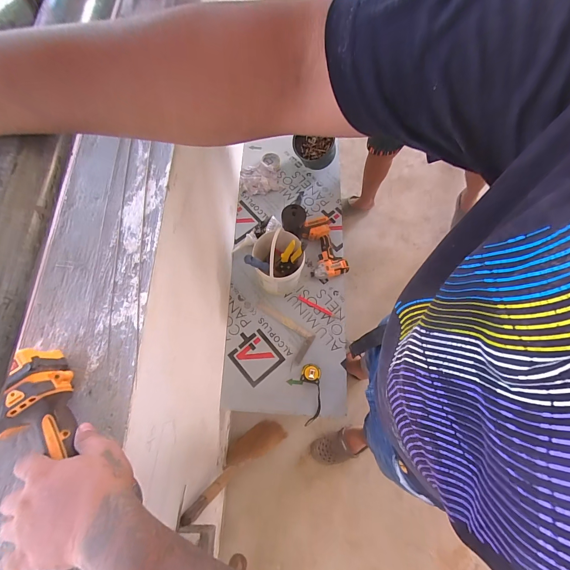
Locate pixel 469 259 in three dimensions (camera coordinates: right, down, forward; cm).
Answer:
(14.7, -2.1, 24.1)

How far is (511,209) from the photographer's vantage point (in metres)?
0.223

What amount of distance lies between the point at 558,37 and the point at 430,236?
5.325 ft

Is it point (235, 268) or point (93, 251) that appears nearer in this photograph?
point (93, 251)

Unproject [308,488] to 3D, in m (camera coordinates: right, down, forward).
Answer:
(0.094, 0.818, 1.212)

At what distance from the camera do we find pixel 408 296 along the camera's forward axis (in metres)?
0.390

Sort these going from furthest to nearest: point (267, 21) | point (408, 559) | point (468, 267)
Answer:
point (408, 559)
point (468, 267)
point (267, 21)

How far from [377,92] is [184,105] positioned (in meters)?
0.143

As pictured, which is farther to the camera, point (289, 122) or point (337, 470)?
point (337, 470)

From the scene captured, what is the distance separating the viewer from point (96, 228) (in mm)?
493

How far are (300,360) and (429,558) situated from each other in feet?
2.961

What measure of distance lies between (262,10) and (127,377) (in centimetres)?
43.8

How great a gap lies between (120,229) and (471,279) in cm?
50.1

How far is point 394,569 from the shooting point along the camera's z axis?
44.69 inches

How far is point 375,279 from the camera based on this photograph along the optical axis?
5.117 ft

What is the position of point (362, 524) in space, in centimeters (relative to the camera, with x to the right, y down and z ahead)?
(30.4, 93.9, 117.8)

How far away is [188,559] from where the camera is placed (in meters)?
0.244

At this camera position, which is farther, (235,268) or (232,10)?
(235,268)

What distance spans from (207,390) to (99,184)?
0.605 meters

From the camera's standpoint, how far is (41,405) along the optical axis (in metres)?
0.358

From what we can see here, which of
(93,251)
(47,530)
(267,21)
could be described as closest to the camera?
(267,21)

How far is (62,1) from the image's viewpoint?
0.889ft

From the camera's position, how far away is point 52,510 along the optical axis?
27.7 cm
